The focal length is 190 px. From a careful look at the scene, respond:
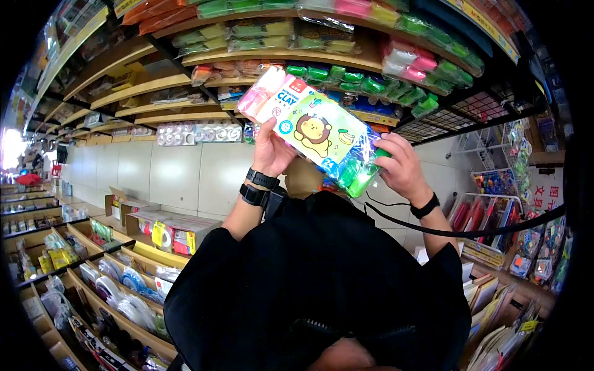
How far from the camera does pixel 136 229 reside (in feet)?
3.77

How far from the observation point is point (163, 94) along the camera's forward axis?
77.9 cm

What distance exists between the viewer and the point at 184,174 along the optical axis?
152.7 cm

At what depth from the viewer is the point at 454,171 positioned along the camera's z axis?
1645mm

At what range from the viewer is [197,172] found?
153.4 cm

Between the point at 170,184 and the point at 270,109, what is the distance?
158.9 centimetres

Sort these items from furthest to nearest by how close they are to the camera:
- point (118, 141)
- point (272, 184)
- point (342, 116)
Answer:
point (118, 141)
point (272, 184)
point (342, 116)

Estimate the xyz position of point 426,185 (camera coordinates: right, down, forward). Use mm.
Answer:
(273, 4, 307)

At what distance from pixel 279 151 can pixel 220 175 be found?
4.018ft

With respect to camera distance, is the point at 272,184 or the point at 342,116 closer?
the point at 342,116

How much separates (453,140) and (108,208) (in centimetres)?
403.9

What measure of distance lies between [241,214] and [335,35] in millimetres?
491

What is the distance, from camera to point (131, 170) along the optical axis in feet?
5.07

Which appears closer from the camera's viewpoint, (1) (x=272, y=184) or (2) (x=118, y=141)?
(1) (x=272, y=184)

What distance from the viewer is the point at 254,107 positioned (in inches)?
14.46

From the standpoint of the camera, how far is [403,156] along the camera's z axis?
0.28 m

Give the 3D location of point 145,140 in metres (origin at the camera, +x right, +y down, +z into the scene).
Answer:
(-1.430, -0.429, 1.486)

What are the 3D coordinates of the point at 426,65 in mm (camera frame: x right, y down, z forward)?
(369, -316, 335)

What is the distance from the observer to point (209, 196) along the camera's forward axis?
59.62 inches

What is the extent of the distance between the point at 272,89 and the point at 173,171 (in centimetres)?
157.6

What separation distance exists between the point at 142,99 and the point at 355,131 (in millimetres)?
1170

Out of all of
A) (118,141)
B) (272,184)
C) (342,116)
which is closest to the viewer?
(342,116)
